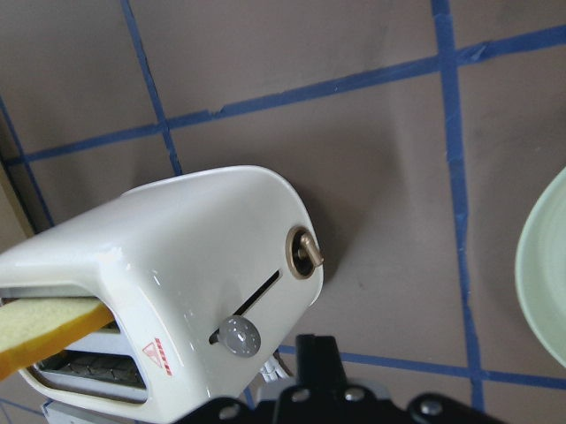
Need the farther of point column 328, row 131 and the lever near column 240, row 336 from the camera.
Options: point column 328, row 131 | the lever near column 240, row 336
point column 328, row 131
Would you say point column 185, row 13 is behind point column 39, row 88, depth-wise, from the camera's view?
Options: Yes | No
No
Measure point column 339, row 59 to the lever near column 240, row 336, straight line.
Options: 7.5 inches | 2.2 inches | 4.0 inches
7.5 inches
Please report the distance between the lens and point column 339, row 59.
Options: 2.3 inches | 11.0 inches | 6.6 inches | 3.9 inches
11.0 inches
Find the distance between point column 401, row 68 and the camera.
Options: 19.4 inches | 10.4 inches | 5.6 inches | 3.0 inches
10.4 inches
